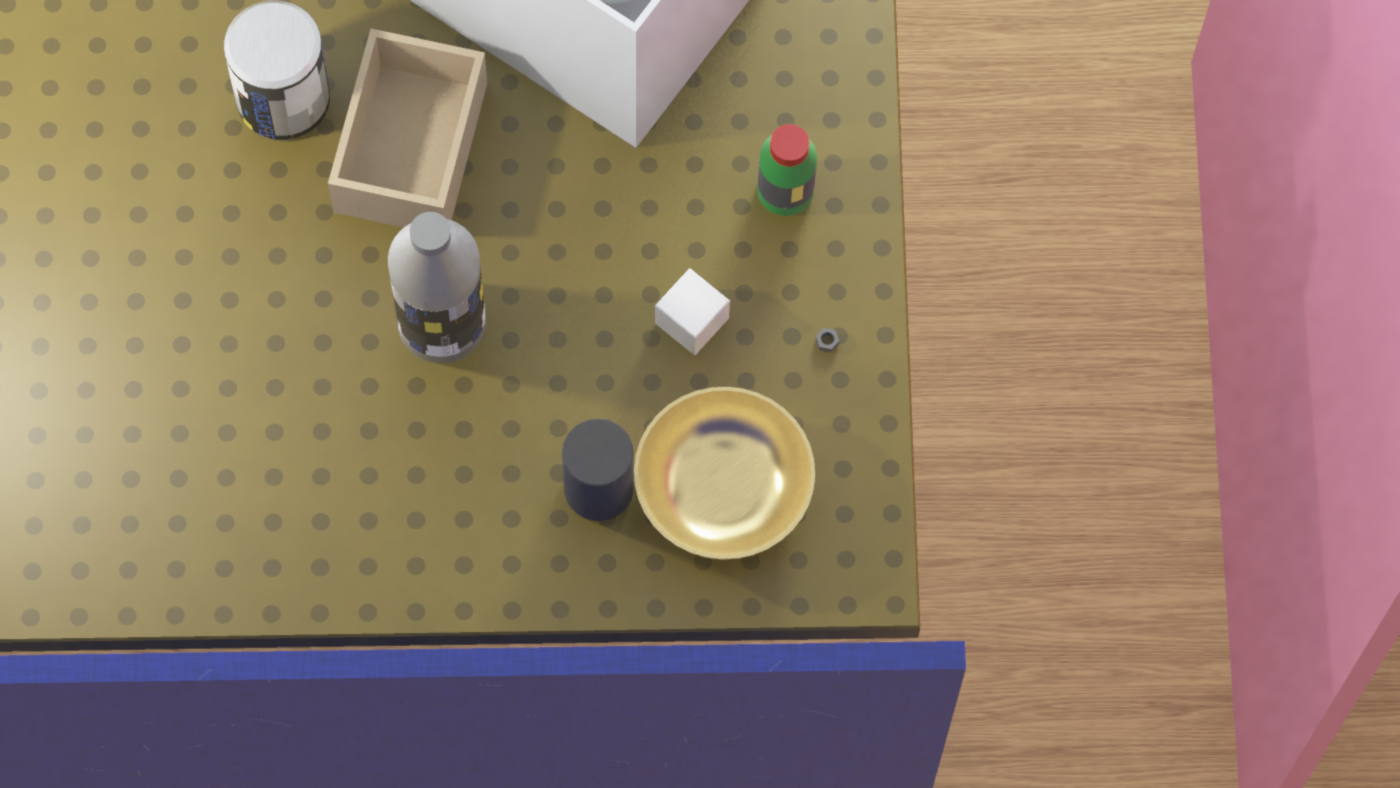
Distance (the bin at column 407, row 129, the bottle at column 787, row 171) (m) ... 0.31
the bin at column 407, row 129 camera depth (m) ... 3.22
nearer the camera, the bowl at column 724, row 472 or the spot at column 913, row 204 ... bowl at column 724, row 472
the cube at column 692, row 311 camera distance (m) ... 3.14
